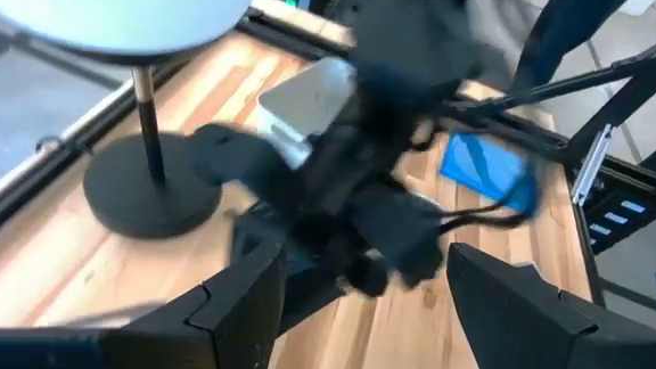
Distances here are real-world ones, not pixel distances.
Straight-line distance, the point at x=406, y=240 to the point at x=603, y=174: 0.760 meters.
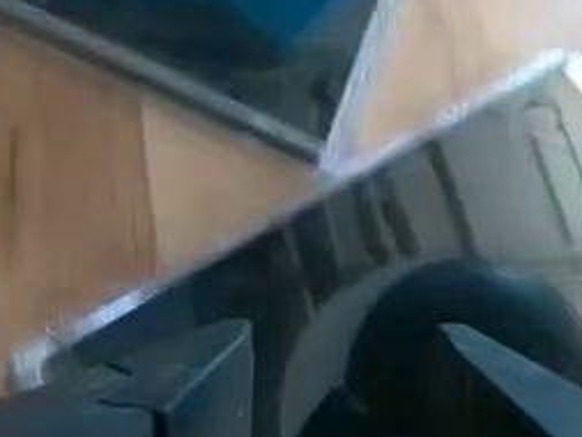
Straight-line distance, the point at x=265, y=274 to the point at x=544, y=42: 0.093 meters.
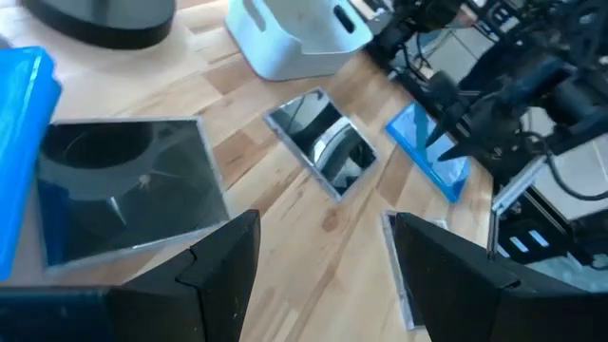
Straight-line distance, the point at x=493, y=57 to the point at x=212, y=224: 0.627 meters.
